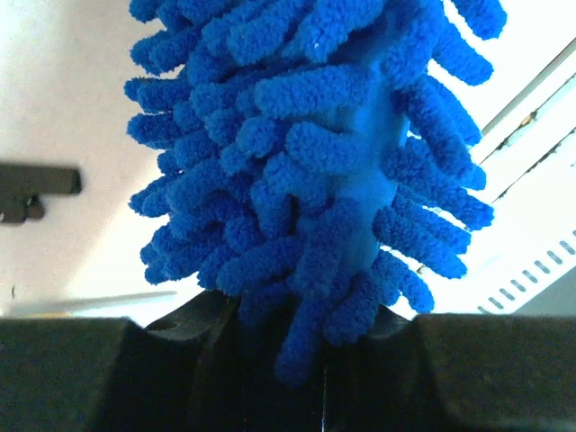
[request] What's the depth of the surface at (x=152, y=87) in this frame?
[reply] Approx. 0.094 m.
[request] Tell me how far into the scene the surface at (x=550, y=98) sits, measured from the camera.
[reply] Approx. 0.225 m.
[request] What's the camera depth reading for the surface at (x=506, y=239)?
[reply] Approx. 0.261 m.
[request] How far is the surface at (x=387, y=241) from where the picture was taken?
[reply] Approx. 0.085 m.
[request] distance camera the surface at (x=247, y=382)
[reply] Approx. 0.090 m.
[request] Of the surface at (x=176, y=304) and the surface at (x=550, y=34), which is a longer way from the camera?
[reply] The surface at (x=176, y=304).
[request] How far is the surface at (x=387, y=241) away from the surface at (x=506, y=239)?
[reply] Approx. 0.225 m.
